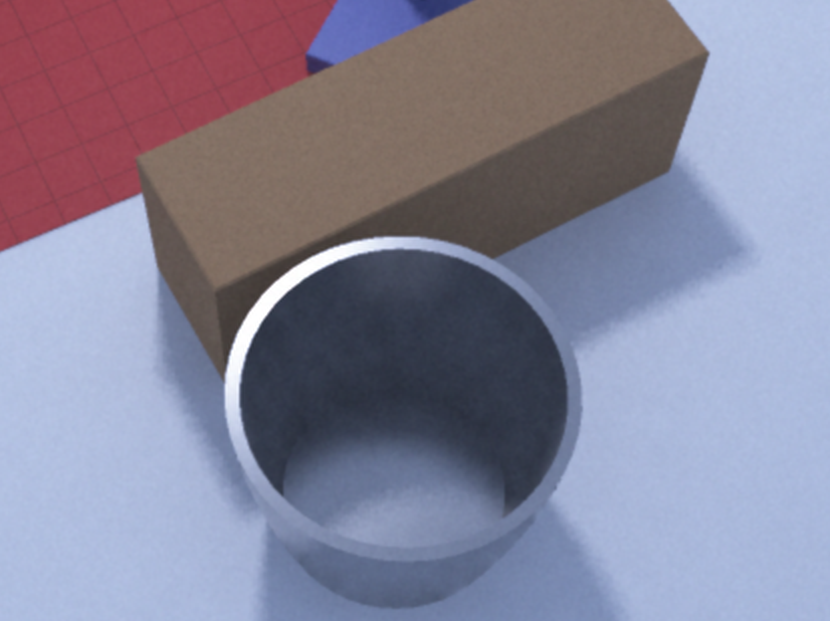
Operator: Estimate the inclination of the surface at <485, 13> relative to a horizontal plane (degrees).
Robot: 0 deg
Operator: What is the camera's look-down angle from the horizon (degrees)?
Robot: 62 deg
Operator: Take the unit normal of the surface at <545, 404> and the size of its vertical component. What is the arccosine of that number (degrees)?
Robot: 83 deg
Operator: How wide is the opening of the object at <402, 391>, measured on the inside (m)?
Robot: 0.09 meters
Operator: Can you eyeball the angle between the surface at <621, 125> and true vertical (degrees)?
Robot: 0 deg
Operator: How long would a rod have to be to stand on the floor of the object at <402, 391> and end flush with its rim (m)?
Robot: 0.08 meters
